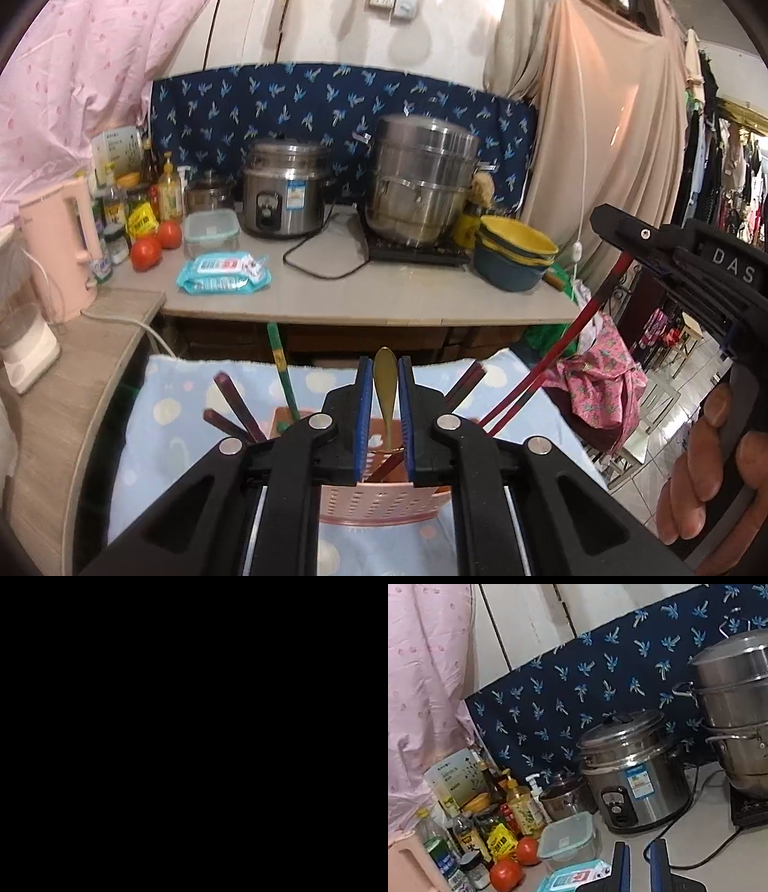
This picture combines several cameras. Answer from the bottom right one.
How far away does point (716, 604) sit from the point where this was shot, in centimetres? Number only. 88.0
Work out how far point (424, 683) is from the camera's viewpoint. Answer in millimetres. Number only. 1083
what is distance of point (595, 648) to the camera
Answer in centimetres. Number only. 104.7
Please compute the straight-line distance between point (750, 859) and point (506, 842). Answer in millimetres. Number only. 684
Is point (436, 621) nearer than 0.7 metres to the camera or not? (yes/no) no
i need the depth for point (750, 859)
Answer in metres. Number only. 0.565
